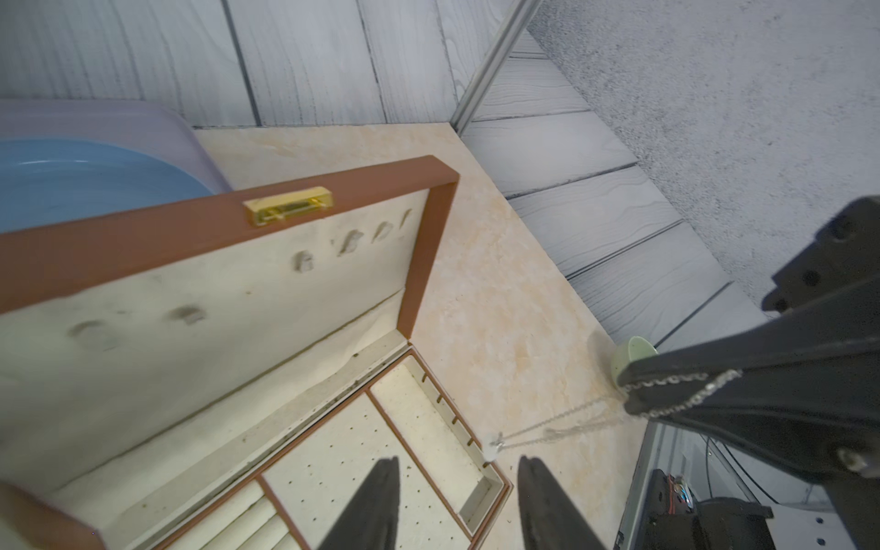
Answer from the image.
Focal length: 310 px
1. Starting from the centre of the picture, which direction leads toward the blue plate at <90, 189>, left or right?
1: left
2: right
1: left
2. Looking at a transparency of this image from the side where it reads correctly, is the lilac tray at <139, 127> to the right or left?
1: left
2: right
1: left
